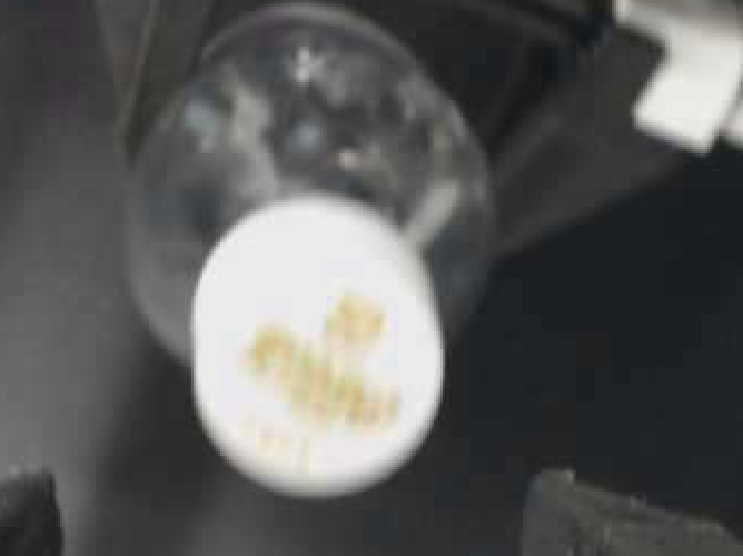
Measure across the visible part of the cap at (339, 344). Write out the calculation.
True size ≈ 3.1 cm
Endpoints: (192, 344), (441, 344)
Size in pixels = 441 − 192 = 249 px
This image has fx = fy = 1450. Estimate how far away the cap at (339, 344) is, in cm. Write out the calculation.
Distance = focal length × true size / size in pixels = 1450 × 3.1 / 249 = 18.1 cm
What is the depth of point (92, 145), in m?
0.38
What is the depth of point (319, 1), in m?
0.35
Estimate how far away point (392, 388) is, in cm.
18.2
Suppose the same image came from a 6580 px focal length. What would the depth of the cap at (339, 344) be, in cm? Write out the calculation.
Distance = focal length × true size / size in pixels = 6580 × 3.1 / 249 = 81.9 cm
